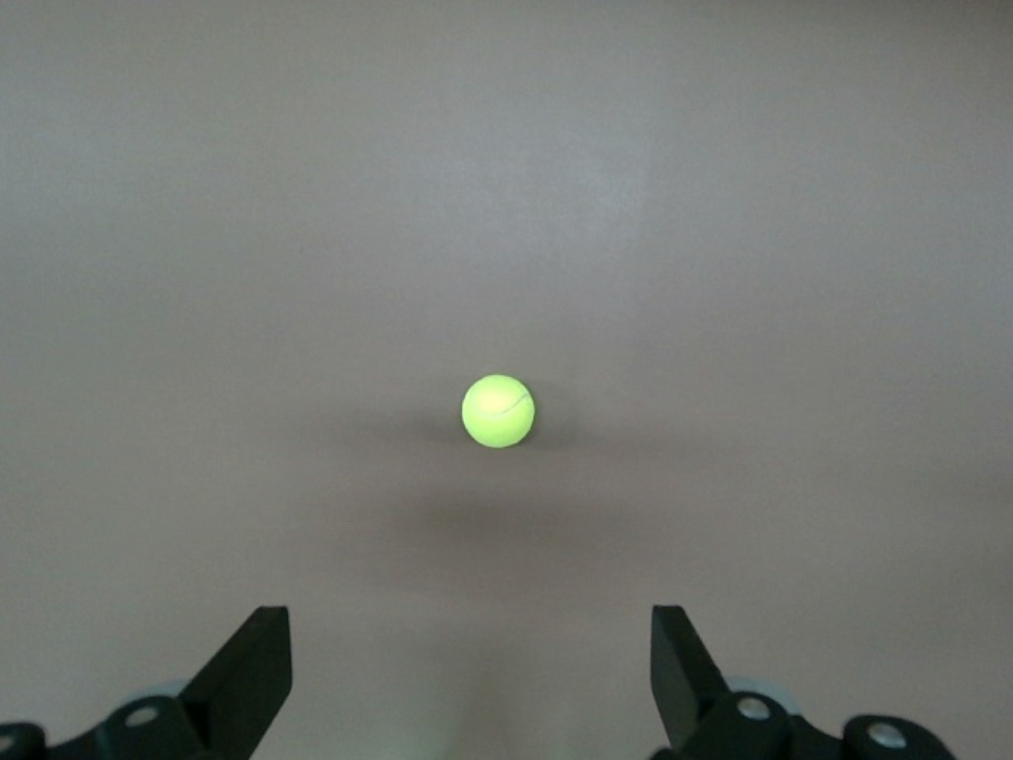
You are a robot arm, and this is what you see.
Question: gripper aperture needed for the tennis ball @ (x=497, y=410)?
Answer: ~2.5 inches

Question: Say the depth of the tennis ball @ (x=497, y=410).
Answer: ~20.9 inches

